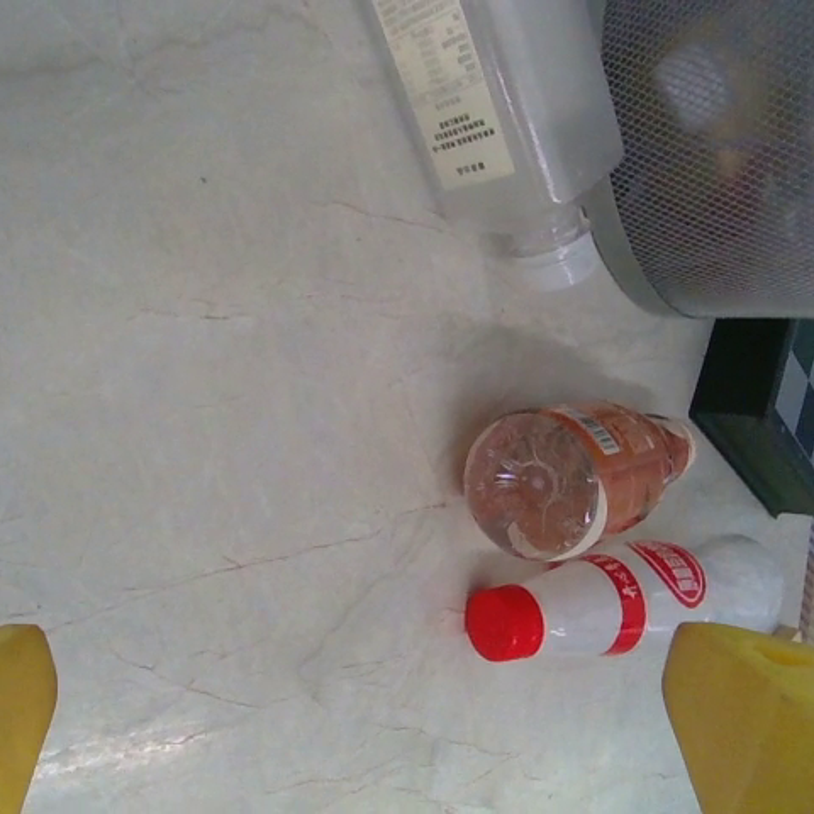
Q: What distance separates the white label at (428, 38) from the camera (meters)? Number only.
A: 0.214
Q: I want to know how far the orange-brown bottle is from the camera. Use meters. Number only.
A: 0.237
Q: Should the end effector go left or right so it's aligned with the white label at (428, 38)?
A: right
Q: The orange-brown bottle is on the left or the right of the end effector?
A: right
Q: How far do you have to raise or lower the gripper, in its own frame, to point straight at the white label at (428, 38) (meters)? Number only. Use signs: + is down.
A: -0.086
